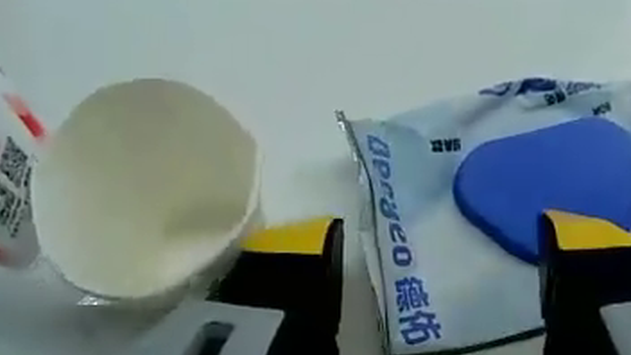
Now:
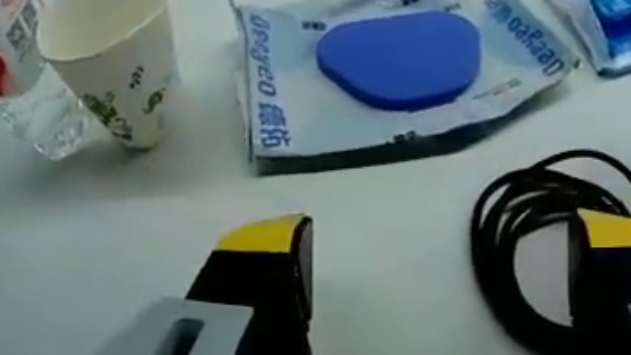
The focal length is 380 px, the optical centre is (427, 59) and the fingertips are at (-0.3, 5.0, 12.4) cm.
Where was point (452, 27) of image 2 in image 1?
[607, 140]
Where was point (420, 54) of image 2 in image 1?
[577, 182]
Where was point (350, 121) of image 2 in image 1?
[509, 291]
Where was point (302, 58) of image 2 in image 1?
[436, 197]
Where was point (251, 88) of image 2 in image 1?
[384, 260]
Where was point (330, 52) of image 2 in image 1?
[473, 188]
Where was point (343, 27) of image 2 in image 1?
[483, 148]
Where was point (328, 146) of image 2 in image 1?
[487, 331]
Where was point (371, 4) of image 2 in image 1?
[510, 104]
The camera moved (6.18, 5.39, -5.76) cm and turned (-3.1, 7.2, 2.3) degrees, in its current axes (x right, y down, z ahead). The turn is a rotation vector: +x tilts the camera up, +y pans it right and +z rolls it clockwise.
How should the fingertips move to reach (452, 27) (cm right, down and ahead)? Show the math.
Match in image 1: (607, 140)
Lens distortion: too large to triangulate
Estimated depth ≈ 26.6 cm
Right of the camera = (x − centre x) × depth / focal length = (452 − 427) × 26.6 / 380 = 1.8 cm
Down from the camera = (y − centre y) × depth / focal length = (27 − 59) × 26.6 / 380 = -2.2 cm
From the fingertips = (right, down, depth) − fingertips = (1.8, -2.2, 26.6) − (-0.3, 5.0, 12.4) = (2.1, -7.2, 14.2) cm
Would the fingertips close on that exact spot? no
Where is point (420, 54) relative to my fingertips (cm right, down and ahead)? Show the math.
Match in image 1: (577, 182)
Lens distortion: too large to triangulate
Estimated depth ≈ 24.1 cm
Right of the camera = (x − centre x) × depth / focal length = (420 − 427) × 24.1 / 380 = -0.4 cm
Down from the camera = (y − centre y) × depth / focal length = (54 − 59) × 24.1 / 380 = -0.3 cm
From the fingertips = (right, down, depth) − fingertips = (-0.4, -0.3, 24.1) − (-0.3, 5.0, 12.4) = (-0.1, -5.3, 11.7) cm
Would the fingertips close on that exact spot? no
